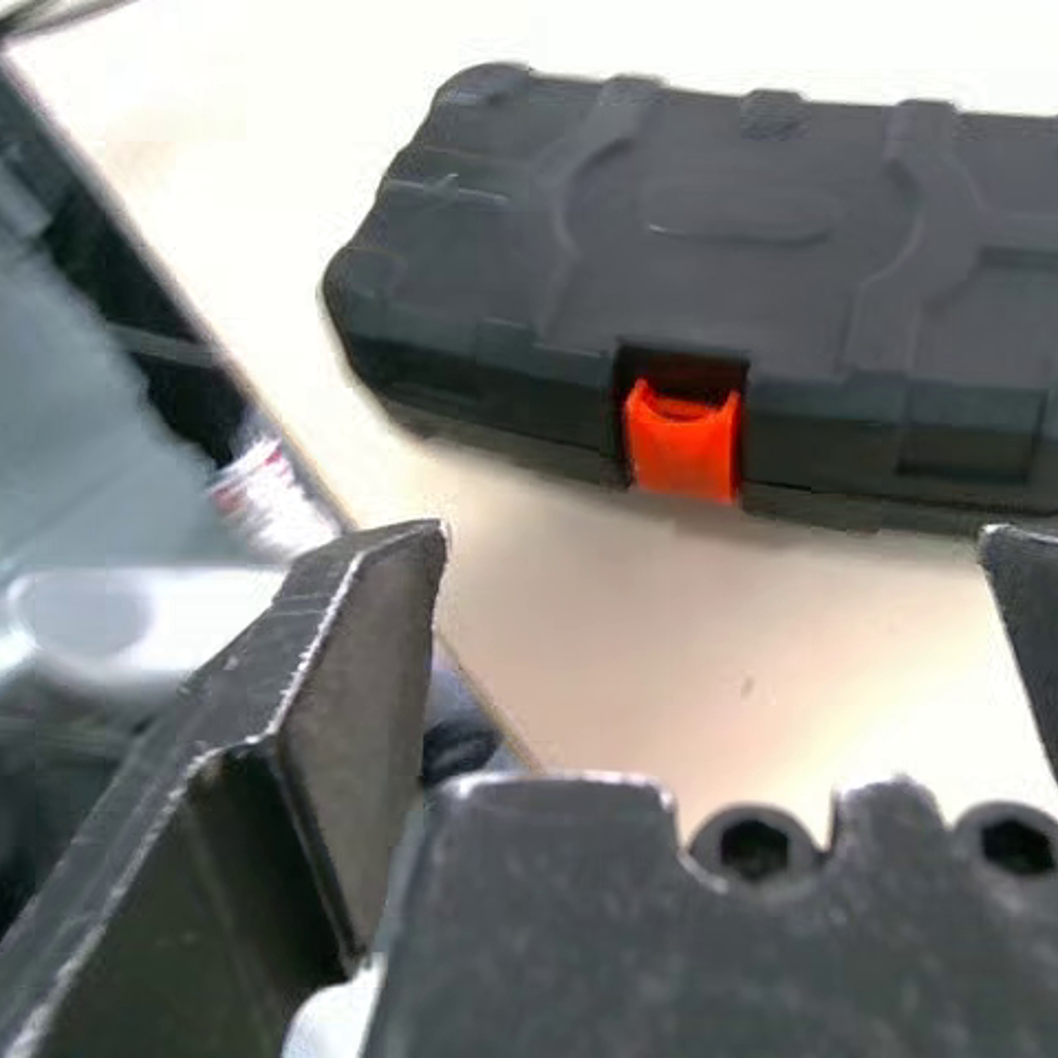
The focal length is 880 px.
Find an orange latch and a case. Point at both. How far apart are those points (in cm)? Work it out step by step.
Orange latch: at (682, 441), depth ≈ 22.6 cm
Case: at (858, 318), depth ≈ 21.7 cm
Gap across the image ≈ 5.3 cm
Depth gap = 22.6 − 21.7 = 0.9 cm
Total distance = √(gap across the image² + depth gap²) = √(5.3² + 0.9²) = 5.4 cm
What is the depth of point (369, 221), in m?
0.262
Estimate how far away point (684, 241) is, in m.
0.242
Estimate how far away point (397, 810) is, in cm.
7.7
